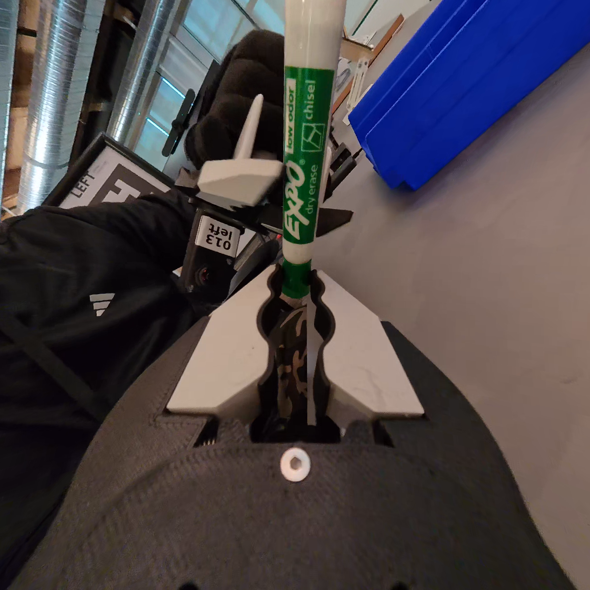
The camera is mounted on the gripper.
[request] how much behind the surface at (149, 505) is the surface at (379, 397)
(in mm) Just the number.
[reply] 23
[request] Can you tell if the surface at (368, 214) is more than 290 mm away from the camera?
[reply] yes
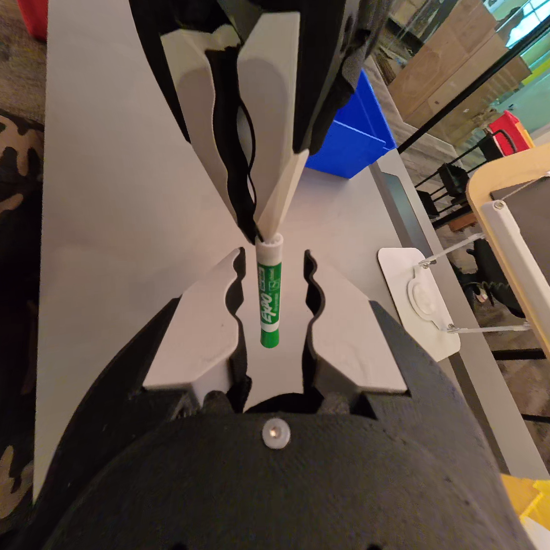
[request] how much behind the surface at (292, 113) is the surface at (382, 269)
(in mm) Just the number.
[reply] 346
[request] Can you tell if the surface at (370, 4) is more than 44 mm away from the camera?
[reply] yes
